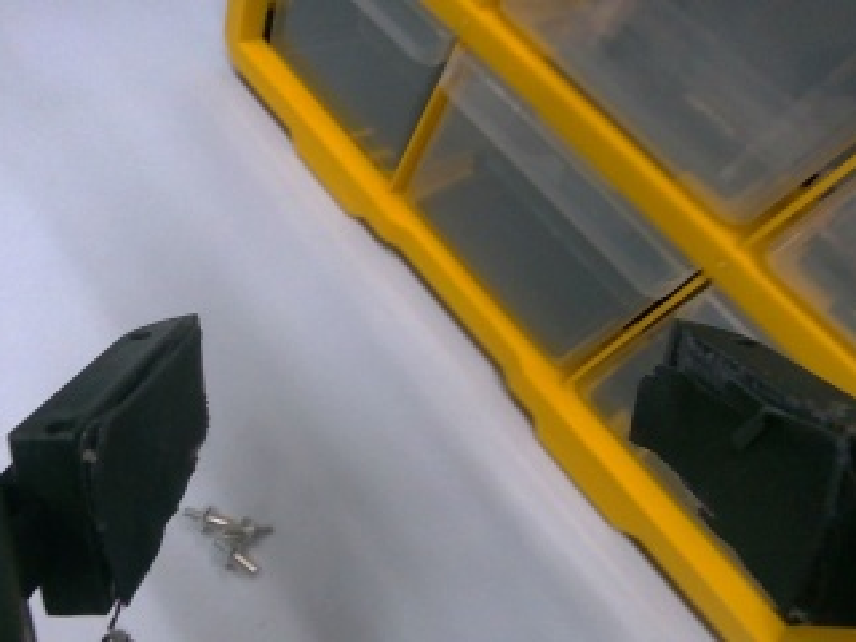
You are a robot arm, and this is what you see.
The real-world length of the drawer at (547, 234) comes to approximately 110 millimeters.
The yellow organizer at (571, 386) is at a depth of 247 millimeters.
